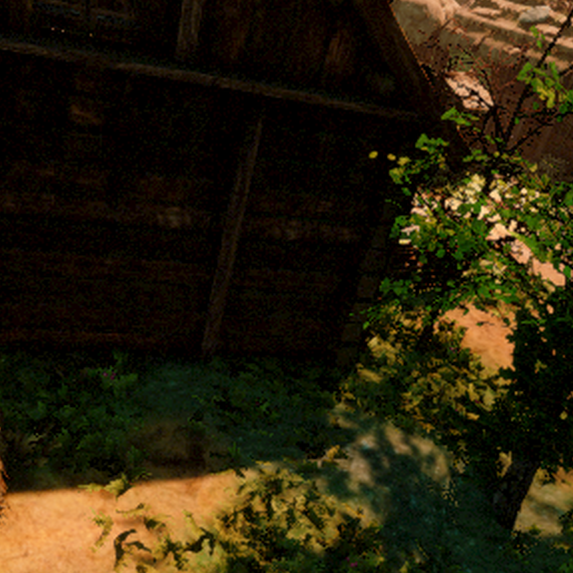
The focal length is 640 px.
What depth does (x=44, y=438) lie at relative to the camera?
21.0 ft

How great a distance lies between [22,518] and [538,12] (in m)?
25.0

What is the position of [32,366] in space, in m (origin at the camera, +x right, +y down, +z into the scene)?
(-3.16, 1.01, 7.82)

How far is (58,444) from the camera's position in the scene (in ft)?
20.3

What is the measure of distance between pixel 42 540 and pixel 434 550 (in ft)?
13.7

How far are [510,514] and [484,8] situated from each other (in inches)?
906

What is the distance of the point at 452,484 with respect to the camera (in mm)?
7923

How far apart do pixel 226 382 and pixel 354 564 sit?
3039mm

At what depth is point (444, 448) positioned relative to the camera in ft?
27.6

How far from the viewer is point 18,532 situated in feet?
17.1

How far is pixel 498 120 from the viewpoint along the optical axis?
8.89 metres

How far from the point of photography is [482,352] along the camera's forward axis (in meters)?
10.9

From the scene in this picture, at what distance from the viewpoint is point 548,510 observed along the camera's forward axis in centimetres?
796

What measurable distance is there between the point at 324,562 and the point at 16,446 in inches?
127

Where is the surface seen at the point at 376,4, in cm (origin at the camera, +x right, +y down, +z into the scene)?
(93, -293, 692)

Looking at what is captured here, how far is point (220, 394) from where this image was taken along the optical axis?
8.14 m

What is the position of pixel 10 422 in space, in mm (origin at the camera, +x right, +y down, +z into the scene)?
(-2825, 1406, 6405)
